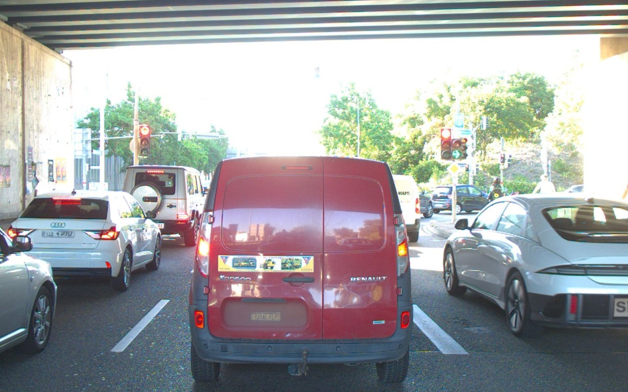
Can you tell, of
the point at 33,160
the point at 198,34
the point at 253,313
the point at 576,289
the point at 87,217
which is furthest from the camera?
the point at 198,34

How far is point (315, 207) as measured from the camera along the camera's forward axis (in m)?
5.08

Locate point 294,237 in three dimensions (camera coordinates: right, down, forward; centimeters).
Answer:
(-15, 29, 507)

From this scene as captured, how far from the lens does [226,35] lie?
58.9ft

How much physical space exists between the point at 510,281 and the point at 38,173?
42.7ft

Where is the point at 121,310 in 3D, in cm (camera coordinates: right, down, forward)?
(-242, 137, 863)

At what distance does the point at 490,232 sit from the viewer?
346 inches

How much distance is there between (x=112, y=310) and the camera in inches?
342

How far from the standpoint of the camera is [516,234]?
26.2 ft

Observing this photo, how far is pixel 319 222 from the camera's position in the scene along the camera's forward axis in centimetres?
508

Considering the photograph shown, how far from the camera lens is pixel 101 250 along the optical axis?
9.63 m

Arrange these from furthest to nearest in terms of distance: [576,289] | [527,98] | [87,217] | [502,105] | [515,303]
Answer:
[527,98] → [502,105] → [87,217] → [515,303] → [576,289]

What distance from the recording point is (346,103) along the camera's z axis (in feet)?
242

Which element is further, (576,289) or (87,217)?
(87,217)

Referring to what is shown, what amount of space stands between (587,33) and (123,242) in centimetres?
1357

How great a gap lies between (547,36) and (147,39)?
1059 cm

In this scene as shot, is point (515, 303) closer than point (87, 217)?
Yes

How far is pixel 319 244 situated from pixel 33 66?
1411 cm

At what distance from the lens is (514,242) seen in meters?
7.84

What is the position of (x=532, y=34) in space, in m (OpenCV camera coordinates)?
(5.75, -4.05, 18.23)

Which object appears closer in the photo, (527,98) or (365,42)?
(365,42)

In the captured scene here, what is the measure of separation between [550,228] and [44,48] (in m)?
14.6

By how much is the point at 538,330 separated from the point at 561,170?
210ft
